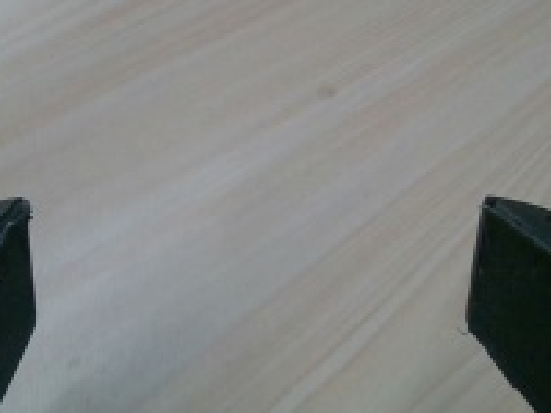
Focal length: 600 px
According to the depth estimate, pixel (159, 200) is 0.174 metres from the camera.
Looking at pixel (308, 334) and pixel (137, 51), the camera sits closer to pixel (308, 334).
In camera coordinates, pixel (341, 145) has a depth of 0.202 metres.
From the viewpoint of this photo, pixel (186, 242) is 0.170 metres away.
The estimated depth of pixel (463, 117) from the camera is 0.222 metres.
